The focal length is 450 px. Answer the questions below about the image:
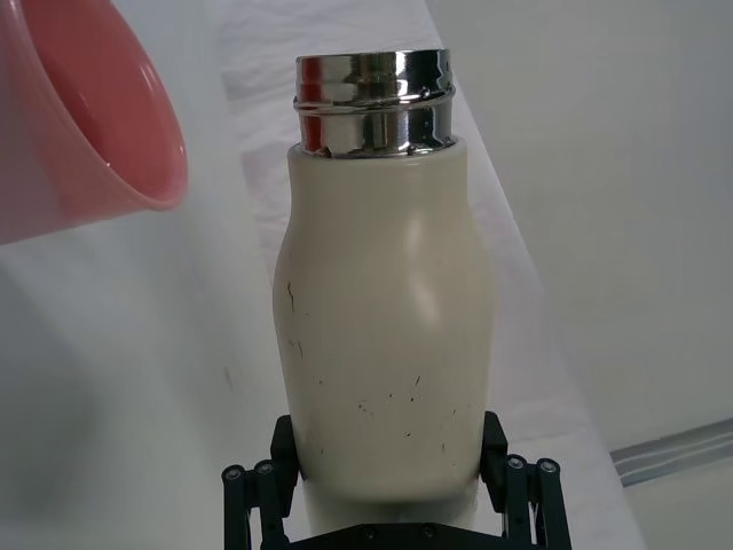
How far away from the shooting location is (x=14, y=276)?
0.171 metres

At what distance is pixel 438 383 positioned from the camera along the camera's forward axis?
0.130 metres

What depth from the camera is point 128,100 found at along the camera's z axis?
0.481ft

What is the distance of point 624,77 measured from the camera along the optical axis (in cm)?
71.8

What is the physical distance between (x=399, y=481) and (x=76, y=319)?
15.5cm

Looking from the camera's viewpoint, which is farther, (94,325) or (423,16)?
(423,16)

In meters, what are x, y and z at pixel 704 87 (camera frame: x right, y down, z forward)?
(0.530, -0.309, 0.709)

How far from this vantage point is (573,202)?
0.738 metres

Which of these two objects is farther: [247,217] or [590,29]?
[590,29]

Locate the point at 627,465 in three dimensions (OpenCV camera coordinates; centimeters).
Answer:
(38.4, 27.5, 67.0)

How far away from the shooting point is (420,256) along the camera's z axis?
0.116 m

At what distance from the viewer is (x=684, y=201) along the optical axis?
2.345 ft

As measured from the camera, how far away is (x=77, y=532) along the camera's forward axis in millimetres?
163

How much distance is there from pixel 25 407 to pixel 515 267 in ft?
1.604

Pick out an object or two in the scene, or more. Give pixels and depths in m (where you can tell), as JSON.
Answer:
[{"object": "cup lid", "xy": [79, 115]}, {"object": "thermos", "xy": [381, 320], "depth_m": 0.119}]

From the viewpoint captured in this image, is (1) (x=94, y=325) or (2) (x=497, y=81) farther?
(2) (x=497, y=81)

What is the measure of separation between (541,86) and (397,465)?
753mm

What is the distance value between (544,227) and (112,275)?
0.677 m
